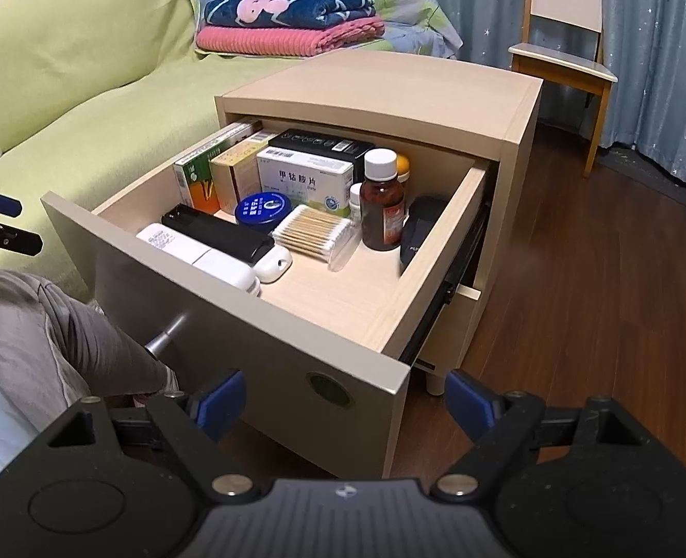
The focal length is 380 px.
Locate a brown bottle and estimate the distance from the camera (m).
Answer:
[382,201], 0.348 m

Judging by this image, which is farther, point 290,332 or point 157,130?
point 157,130

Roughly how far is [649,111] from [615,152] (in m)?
0.26

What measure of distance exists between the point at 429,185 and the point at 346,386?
27.7cm

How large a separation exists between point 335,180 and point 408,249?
10.3 centimetres

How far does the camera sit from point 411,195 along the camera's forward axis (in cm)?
40.2

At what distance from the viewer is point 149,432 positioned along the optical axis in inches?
3.04

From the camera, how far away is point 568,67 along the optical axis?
3.058ft

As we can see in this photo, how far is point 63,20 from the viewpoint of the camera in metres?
0.67

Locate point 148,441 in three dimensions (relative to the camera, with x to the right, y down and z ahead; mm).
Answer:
(-46, 38, 77)

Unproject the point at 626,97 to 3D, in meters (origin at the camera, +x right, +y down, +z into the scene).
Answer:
(1.122, -0.721, 1.099)

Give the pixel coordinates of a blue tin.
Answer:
(263,209)

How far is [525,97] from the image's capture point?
396 millimetres

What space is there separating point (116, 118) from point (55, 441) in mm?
786

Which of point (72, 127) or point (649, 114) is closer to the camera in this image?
point (72, 127)

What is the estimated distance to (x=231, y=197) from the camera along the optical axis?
1.414ft

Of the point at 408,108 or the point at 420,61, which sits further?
the point at 420,61

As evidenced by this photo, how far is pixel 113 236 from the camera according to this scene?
0.770ft

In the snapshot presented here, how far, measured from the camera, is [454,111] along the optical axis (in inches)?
13.50
